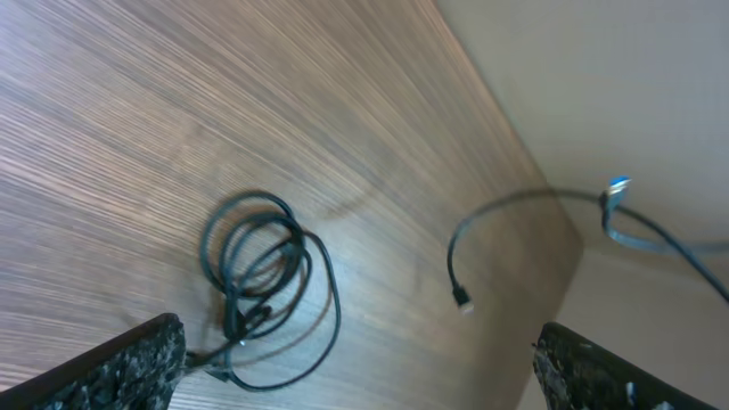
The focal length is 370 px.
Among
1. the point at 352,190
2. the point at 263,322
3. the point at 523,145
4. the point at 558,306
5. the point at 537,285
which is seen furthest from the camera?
the point at 558,306

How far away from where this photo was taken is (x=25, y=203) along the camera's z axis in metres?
0.252

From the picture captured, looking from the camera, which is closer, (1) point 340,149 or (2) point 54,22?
(2) point 54,22

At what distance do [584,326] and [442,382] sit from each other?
1.492ft

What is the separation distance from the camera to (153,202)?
301mm

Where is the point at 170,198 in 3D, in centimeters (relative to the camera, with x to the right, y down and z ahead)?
(-16.4, -0.6, 30.9)

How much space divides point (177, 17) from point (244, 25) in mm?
54

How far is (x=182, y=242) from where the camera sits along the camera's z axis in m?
0.322

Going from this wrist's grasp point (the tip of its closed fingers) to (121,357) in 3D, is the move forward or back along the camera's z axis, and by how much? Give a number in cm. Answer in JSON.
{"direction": "back", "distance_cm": 2.4}

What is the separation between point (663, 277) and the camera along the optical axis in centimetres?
83.1

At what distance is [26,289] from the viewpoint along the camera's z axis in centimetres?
26.1

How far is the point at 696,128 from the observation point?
0.432 metres

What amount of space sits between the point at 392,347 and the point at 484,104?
0.387m

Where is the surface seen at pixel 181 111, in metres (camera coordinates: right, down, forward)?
(-0.151, -0.078, 0.301)

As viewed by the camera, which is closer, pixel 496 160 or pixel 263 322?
pixel 263 322

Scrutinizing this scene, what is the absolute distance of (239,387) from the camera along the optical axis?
1.272ft

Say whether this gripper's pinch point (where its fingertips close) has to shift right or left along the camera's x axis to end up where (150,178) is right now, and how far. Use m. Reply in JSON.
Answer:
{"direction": "left", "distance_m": 0.172}

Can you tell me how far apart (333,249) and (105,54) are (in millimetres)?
276

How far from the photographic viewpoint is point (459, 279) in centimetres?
61.1

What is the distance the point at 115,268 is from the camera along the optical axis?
29.3 cm

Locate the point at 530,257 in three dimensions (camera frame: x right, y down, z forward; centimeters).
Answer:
(33.8, 10.7, 75.8)

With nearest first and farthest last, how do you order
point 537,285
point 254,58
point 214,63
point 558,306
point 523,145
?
1. point 214,63
2. point 254,58
3. point 523,145
4. point 537,285
5. point 558,306

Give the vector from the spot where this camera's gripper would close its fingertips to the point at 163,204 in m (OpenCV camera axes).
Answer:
(-0.168, -0.035, 0.211)

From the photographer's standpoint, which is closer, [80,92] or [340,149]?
[80,92]

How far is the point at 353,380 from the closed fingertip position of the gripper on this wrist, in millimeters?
452

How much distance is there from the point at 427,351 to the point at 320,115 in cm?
41.6

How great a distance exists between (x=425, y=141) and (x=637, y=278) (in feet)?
2.352
